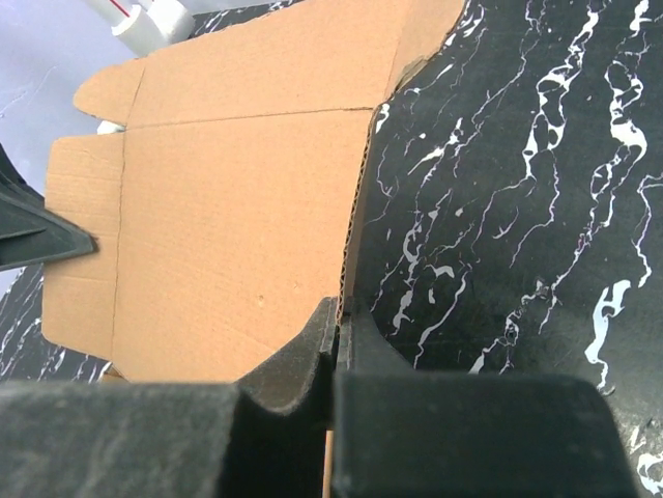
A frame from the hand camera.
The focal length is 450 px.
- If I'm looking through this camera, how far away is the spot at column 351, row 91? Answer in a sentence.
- The estimated depth of the spot at column 351, row 91 from the camera is 174 mm.
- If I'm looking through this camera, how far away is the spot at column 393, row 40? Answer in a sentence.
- The estimated depth of the spot at column 393, row 40 from the camera is 164 mm.
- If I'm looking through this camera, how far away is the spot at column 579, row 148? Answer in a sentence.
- The estimated depth of the spot at column 579, row 148 from the camera is 298 mm.
